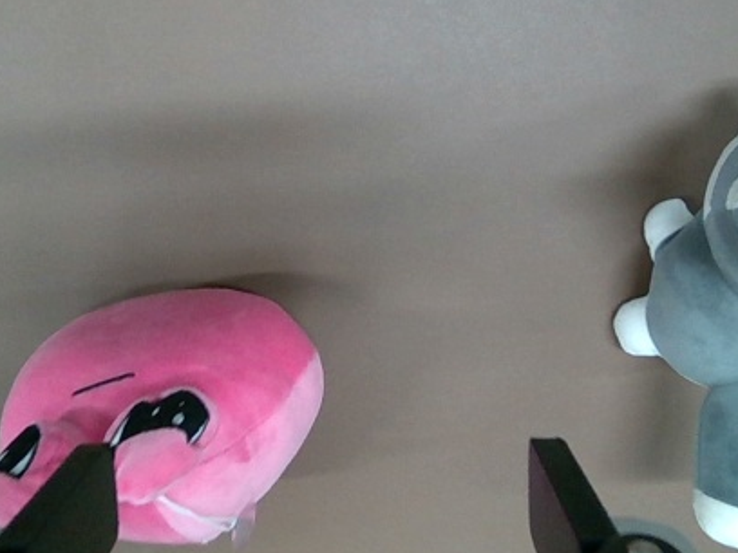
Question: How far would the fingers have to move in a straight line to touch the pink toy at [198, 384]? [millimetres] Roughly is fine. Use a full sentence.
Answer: From the end effector fingertips to the pink toy it is 207 mm.

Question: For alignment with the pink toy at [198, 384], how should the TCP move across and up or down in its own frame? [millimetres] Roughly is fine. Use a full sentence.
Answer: The sideways and vertical offset from the gripper's axis to the pink toy at [198, 384] is 74 mm left and 56 mm down.

